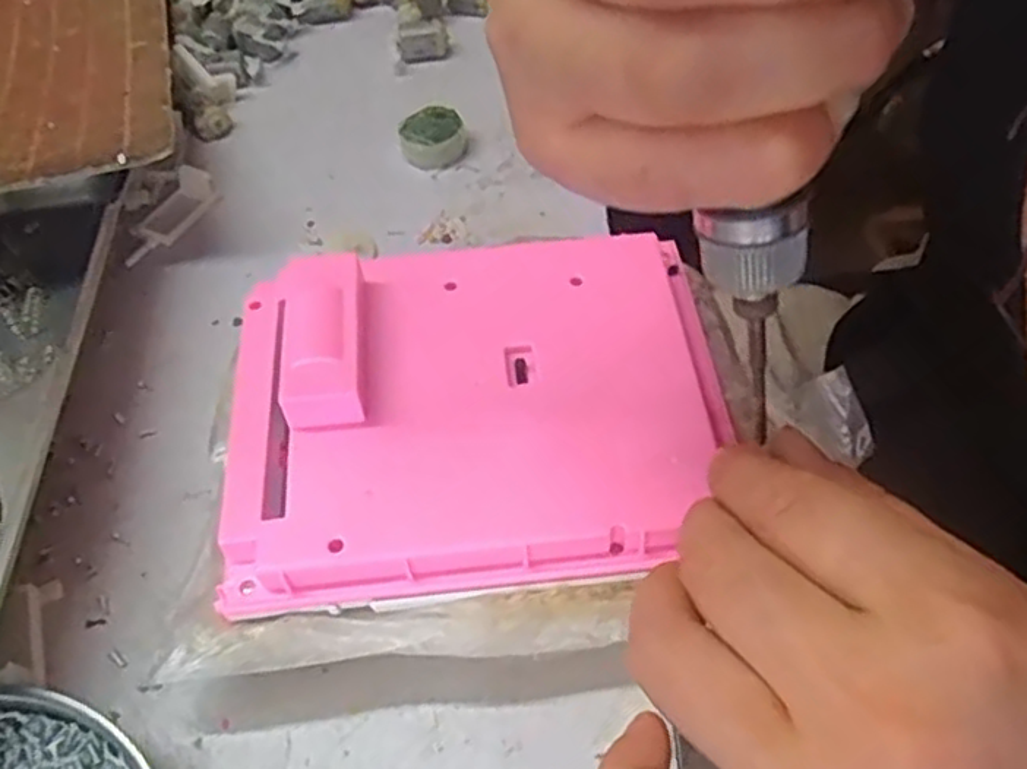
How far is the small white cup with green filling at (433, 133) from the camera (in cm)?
44.1
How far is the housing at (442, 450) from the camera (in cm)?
28.1
